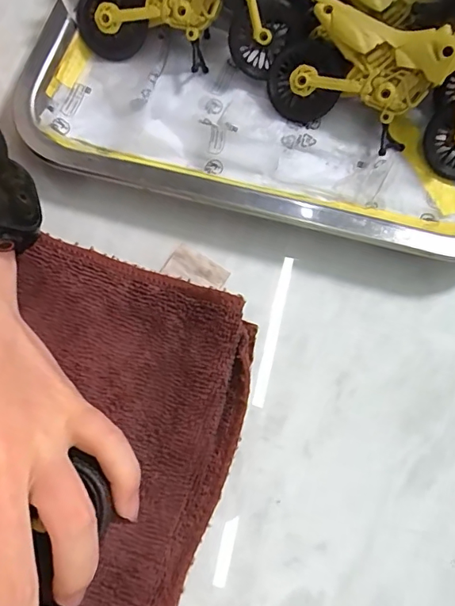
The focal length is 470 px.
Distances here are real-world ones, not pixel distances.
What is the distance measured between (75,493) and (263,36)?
22.4 centimetres

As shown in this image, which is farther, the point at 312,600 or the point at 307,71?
the point at 307,71

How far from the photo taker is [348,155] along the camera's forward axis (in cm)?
24.5

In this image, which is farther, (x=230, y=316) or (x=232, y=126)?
(x=232, y=126)

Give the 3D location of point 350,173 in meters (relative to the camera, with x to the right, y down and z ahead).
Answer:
(0.064, -0.067, 0.238)

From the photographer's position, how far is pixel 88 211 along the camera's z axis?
0.794ft

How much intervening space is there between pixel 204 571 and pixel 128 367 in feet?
0.292

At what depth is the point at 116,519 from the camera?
0.196 m

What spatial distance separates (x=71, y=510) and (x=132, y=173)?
0.483 feet

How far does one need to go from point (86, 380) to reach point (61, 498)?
0.055 meters

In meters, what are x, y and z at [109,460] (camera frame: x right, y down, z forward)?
(-0.046, 0.061, 0.187)

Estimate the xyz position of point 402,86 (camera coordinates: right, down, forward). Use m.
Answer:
(0.086, -0.107, 0.224)

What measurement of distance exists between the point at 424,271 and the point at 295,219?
65mm

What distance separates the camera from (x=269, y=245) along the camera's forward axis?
9.06 inches

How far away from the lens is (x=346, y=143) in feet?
0.803

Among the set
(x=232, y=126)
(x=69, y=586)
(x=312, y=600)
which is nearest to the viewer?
(x=69, y=586)

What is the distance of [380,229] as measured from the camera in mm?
214

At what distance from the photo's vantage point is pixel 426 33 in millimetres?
214

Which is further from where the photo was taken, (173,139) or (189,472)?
(173,139)

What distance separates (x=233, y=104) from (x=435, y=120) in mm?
108

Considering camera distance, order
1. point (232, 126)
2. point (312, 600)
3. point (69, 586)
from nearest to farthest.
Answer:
point (69, 586), point (312, 600), point (232, 126)

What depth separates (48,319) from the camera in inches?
8.56

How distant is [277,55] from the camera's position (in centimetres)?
24.7
